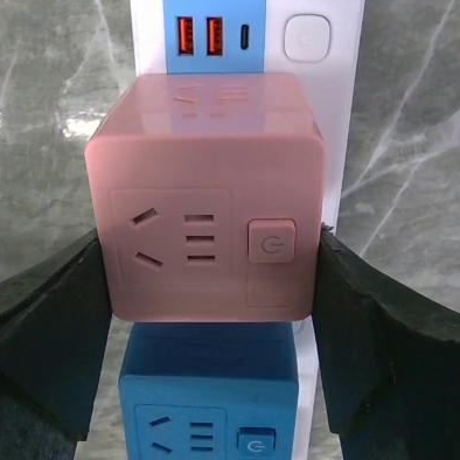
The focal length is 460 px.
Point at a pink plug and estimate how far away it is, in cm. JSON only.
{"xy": [208, 162], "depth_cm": 11.0}
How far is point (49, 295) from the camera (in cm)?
9.3
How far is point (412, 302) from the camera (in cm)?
8.4
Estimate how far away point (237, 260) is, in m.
0.122
